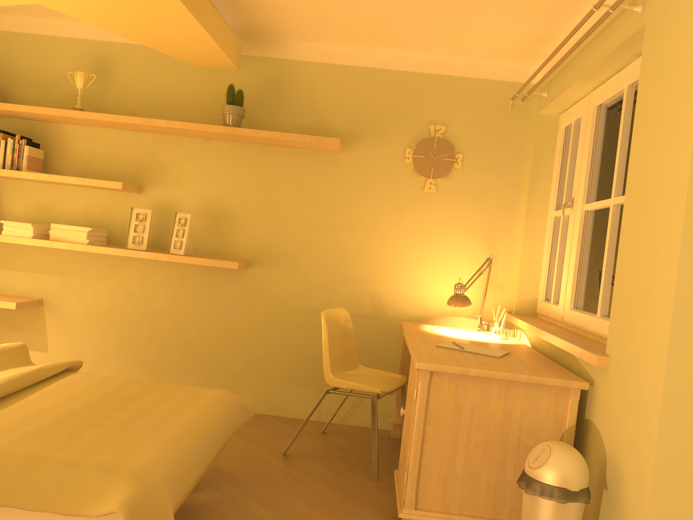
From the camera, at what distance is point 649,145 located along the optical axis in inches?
83.1

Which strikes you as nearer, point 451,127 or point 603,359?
point 603,359

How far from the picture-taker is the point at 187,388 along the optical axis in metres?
2.70

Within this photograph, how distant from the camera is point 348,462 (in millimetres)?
3194

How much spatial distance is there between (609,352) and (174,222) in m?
2.62

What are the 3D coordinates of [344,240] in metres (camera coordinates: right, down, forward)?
(-0.01, -0.12, 3.86)

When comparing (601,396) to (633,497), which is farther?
(601,396)

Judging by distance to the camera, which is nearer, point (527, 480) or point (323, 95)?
point (527, 480)

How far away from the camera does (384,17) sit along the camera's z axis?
3.26 meters

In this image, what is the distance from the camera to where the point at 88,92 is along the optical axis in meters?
3.93

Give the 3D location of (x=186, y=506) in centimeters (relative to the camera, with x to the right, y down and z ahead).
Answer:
(-66, 102, 247)

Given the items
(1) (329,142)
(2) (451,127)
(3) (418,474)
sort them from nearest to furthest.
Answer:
(3) (418,474)
(1) (329,142)
(2) (451,127)

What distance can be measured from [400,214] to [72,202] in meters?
2.16

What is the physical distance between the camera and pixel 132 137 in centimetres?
392

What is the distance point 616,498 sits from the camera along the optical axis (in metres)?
2.05

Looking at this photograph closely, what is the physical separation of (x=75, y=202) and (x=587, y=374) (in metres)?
3.25

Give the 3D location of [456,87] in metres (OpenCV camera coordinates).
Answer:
(0.70, -1.10, 3.82)

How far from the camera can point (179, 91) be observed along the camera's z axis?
12.8 ft

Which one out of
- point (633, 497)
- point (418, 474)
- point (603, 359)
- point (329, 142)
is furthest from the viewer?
point (329, 142)

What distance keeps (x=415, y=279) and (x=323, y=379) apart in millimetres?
875

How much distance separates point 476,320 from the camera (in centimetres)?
383

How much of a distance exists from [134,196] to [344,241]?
4.60 feet

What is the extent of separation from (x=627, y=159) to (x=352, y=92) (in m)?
1.80
